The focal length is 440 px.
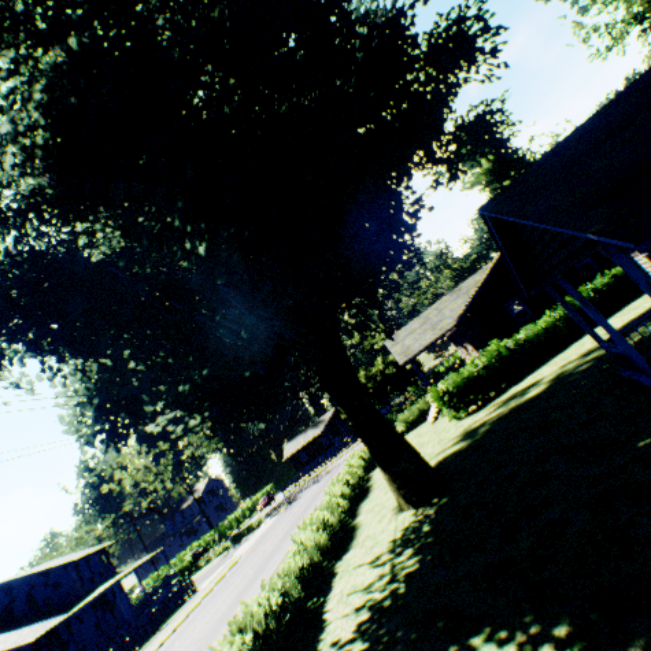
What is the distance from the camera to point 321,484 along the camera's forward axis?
46.8m

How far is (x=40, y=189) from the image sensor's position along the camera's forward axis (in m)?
9.61

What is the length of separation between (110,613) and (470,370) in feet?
135

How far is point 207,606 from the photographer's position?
27.1 metres

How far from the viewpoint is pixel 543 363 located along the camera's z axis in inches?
968

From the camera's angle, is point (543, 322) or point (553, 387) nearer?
point (553, 387)

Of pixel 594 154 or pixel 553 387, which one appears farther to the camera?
pixel 553 387

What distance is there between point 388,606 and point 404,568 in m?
1.52

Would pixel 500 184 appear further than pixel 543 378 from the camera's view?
Yes

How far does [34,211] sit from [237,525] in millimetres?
72087

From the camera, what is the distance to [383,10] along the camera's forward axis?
18.4 meters

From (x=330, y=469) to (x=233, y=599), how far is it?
32644mm

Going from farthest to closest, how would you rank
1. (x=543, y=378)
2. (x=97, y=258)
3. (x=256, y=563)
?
(x=256, y=563) > (x=543, y=378) > (x=97, y=258)

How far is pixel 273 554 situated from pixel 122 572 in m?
22.6

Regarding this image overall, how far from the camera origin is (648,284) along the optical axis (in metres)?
7.03

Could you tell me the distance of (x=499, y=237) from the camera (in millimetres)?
11203

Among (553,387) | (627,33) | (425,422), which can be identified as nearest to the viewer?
(553,387)

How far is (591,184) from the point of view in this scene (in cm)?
639

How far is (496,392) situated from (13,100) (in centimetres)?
2498

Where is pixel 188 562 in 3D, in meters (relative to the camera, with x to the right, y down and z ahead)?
(-16.23, 27.42, 53.47)

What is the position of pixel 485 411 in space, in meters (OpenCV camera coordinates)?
(8.14, 4.26, 23.40)

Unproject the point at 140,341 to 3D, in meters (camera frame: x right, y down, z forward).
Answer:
(-4.38, 0.34, 10.21)

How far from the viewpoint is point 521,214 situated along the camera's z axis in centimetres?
760
